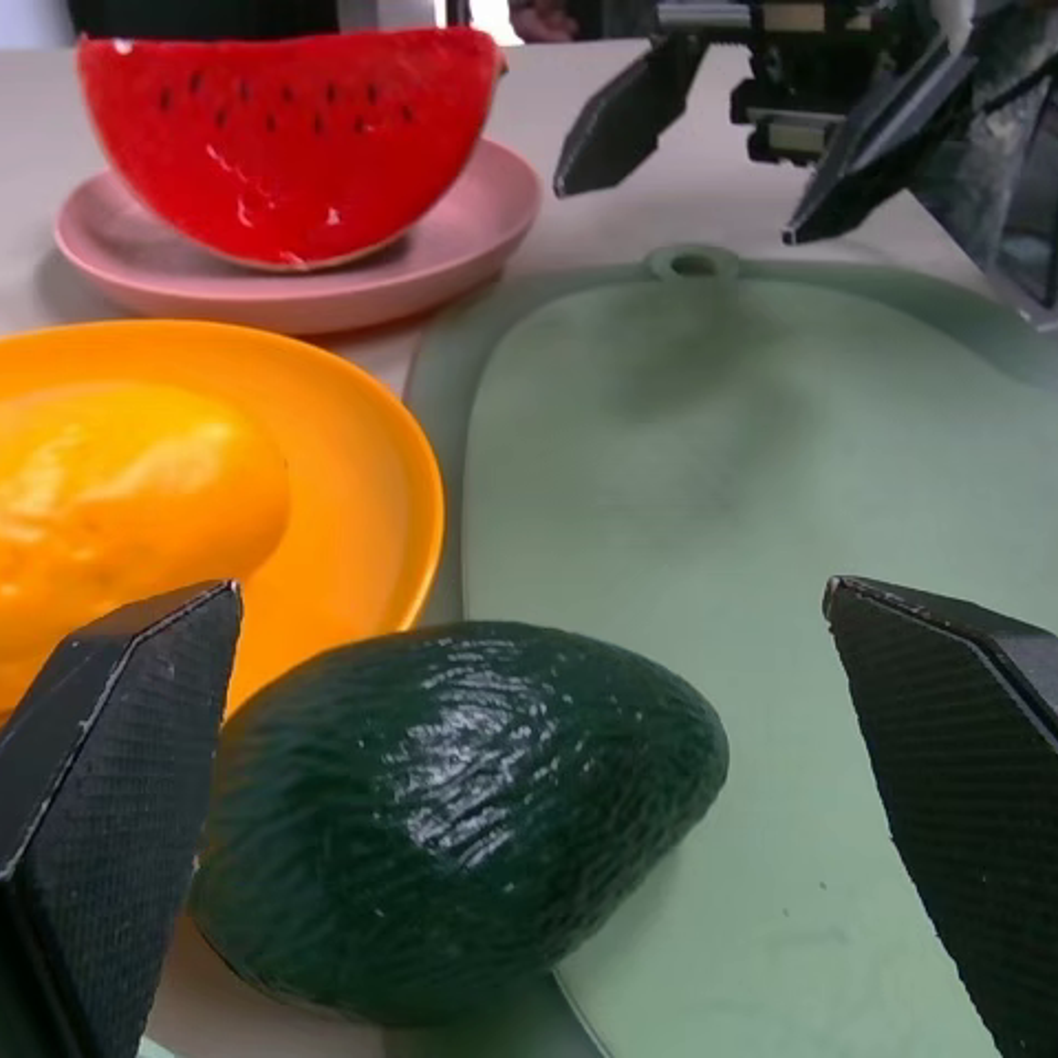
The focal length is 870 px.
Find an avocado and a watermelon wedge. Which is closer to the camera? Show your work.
Avocado: pixel (444, 803), depth: about 12.1 cm
Watermelon wedge: pixel (292, 155), depth: about 32.7 cm
Compare the depths: 12.1 < 32.7
Closer: avocado
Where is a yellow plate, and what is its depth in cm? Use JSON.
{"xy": [351, 567], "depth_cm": 21.0}
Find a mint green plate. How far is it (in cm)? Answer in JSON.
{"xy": [688, 435], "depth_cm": 25.5}
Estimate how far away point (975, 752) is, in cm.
7.5
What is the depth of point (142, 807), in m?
0.074
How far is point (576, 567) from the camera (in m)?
0.214
